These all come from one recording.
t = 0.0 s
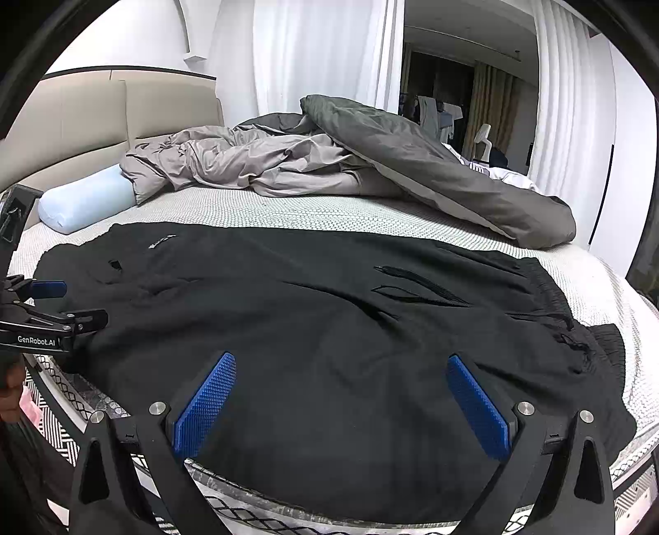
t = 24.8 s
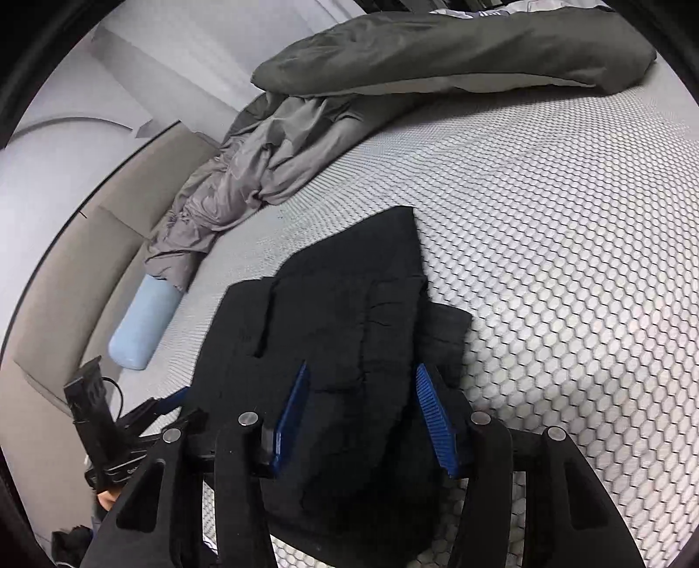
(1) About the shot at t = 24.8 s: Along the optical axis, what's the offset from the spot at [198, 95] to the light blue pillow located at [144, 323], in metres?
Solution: -0.99 meters.
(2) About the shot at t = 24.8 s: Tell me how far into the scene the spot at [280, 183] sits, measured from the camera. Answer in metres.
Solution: 0.65 meters.
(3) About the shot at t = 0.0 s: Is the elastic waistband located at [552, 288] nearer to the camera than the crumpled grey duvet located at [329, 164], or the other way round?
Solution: The elastic waistband.
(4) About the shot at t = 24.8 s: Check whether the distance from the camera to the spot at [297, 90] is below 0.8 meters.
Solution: Yep.
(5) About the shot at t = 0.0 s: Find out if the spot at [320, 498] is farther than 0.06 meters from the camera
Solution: Yep.
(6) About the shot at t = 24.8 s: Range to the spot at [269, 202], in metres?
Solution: 0.70 meters.
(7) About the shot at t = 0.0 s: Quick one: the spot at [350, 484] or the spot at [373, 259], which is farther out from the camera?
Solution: The spot at [373, 259].
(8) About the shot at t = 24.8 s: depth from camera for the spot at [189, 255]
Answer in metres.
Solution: 0.86 meters.
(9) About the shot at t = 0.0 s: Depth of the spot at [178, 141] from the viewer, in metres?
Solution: 0.83 meters.
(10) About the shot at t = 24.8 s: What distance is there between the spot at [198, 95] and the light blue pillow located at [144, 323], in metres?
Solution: 2.46 meters.
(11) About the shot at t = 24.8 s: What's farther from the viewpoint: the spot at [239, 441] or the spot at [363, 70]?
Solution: The spot at [363, 70].
